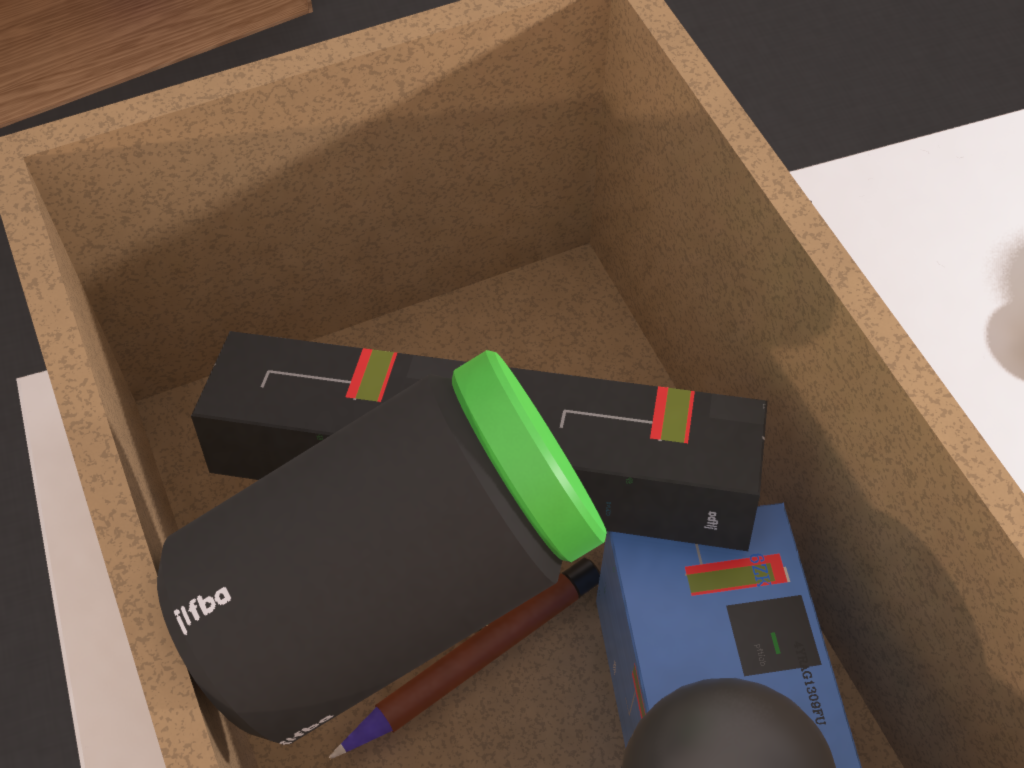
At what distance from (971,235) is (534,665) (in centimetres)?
32.3

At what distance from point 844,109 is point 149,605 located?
4.968 feet

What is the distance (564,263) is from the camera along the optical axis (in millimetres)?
648

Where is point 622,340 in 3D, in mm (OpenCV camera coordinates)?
(53, -21, 623)

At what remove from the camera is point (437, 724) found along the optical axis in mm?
523

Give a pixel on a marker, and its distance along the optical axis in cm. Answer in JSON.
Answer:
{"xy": [472, 656], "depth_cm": 52.5}

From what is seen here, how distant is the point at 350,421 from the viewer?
1.567 ft

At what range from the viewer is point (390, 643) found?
0.359 metres

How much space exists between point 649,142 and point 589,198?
0.091 meters

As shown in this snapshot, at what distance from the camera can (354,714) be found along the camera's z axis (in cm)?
52.5

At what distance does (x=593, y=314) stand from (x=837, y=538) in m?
0.183

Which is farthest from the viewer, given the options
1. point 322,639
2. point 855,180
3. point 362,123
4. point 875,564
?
point 855,180

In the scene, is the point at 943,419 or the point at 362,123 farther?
the point at 362,123

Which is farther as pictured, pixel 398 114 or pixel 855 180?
pixel 855 180

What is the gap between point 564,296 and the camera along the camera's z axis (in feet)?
2.089

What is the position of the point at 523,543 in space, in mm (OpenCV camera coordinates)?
(3, 44, 354)

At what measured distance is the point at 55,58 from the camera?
1752 millimetres

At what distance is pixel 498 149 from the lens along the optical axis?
0.567 m
